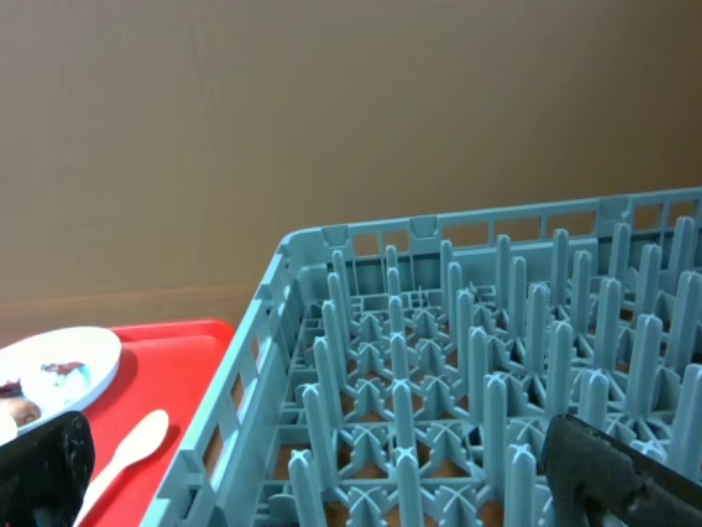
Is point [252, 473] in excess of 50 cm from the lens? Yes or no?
No.
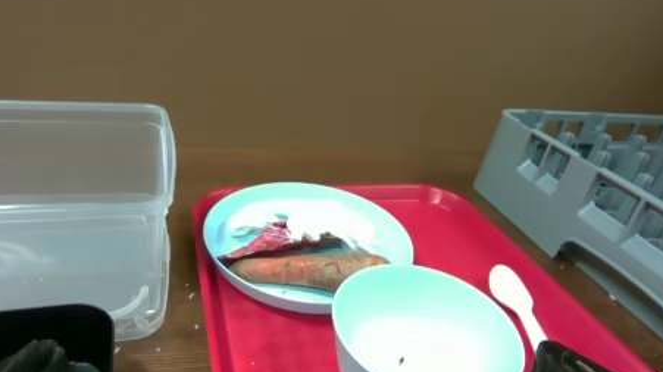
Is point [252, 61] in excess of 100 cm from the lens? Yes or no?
No.
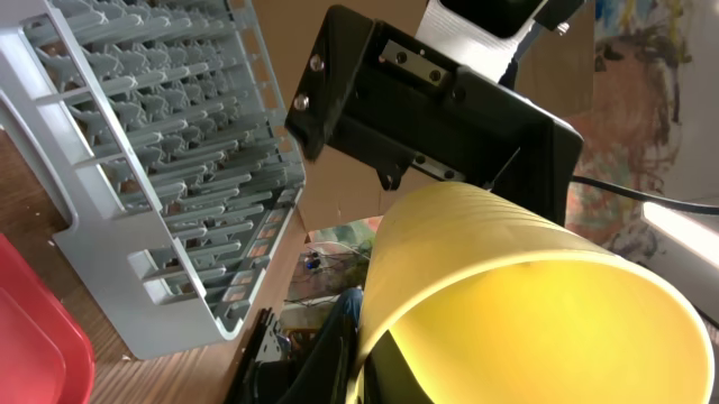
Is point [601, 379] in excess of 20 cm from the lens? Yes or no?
No.
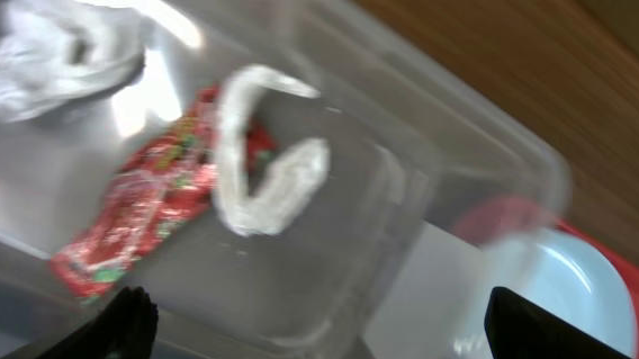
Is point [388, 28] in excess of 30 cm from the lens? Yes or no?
No.
